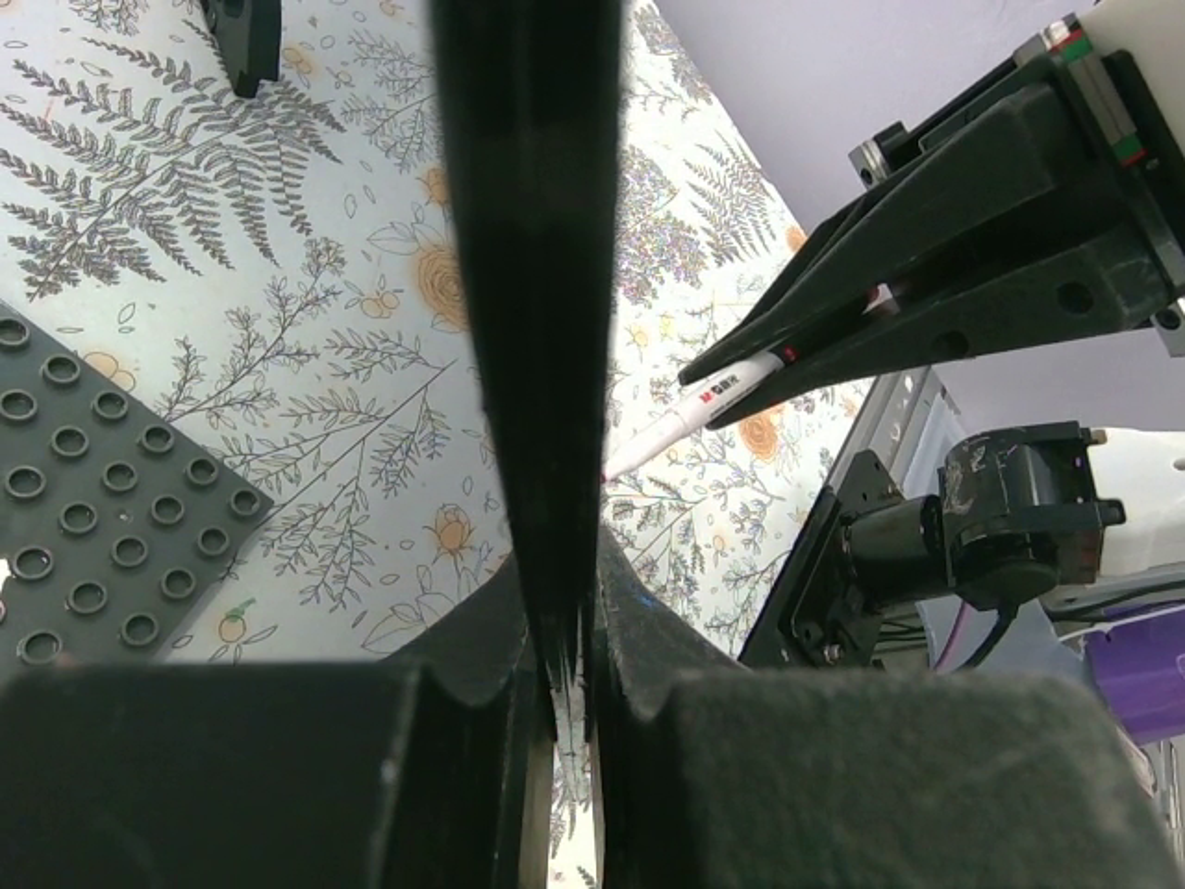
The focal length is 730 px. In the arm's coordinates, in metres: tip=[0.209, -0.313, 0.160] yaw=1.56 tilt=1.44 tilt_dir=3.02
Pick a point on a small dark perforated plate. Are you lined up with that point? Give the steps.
Small dark perforated plate: at (124, 519)
Where the gripper would land, going straight down: (310, 660)
Gap right in the image ≈ -0.066 m
Gap up in the image ≈ 0.028 m
Image right, in the arm's axes = (cos(yaw), sin(yaw)) = (cos(1.56), sin(1.56)) = (0.011, 1.000)
Image up, in the arm's axes = (-sin(yaw), cos(yaw)) = (-1.000, 0.011)
Move = gap right * image right + gap up * image up = -0.066 * (0.011, 1.000) + 0.028 * (-1.000, 0.011) = (-0.029, -0.066) m
Target = tip + move = (0.209, -0.313) + (-0.029, -0.066) = (0.180, -0.379) m
Distance to move = sqrt((-0.029)^2 + (-0.066)^2) = 0.072 m
Lined up (within 0.02 m)? 0.072 >= 0.02, so no
